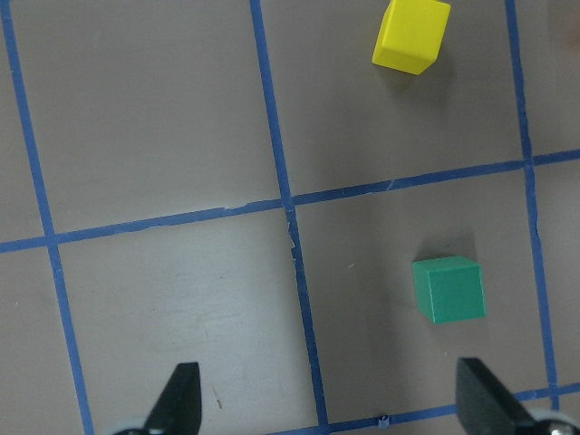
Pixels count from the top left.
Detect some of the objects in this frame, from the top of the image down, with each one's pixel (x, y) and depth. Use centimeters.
1. yellow cube: [411, 32]; 35.6 cm
2. green cube: [451, 288]; 36.9 cm

